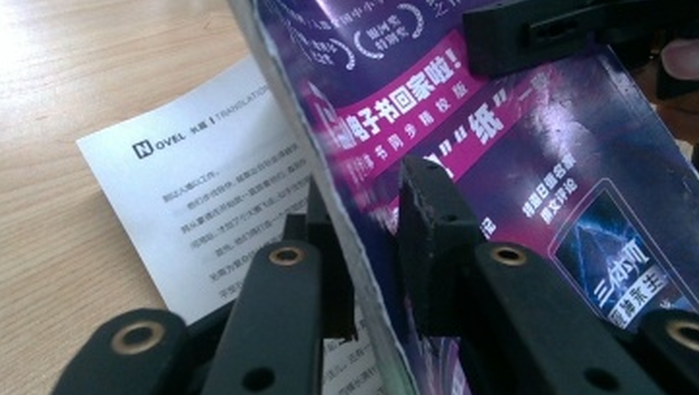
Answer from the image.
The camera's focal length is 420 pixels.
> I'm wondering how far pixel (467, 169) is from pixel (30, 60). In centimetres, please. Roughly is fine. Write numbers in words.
Twenty-two centimetres.
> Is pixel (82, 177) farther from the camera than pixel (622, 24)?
Yes.
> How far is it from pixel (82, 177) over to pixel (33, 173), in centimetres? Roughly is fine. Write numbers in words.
Two centimetres.
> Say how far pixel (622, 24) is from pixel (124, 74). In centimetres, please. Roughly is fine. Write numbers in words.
Twenty-three centimetres.
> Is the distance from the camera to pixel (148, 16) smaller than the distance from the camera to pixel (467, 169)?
No.
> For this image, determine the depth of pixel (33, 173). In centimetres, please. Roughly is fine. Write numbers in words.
Seventeen centimetres.
